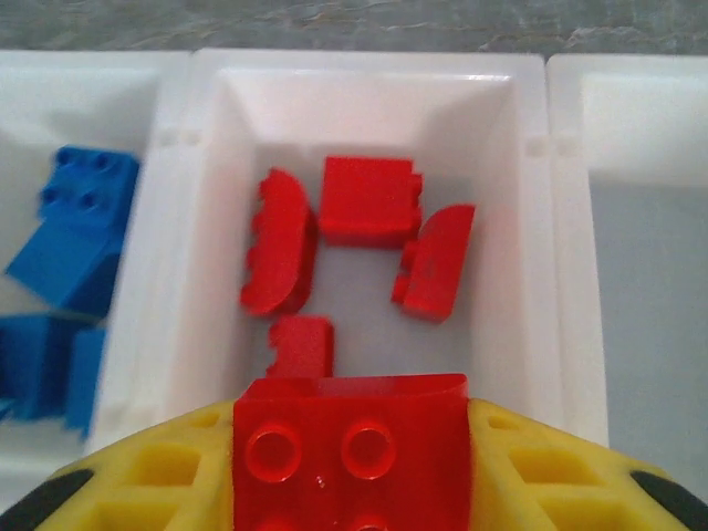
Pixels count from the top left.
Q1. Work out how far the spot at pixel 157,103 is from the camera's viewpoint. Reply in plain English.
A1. It's about 5.8 inches away.

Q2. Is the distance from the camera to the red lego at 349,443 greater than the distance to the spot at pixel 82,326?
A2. No

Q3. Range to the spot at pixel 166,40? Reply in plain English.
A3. It's about 9.9 inches away.

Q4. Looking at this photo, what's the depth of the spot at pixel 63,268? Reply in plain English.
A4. Around 7.1 inches.

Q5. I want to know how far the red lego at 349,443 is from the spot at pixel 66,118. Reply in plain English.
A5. Roughly 7.1 inches in a straight line.

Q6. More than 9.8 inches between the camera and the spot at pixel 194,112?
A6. No

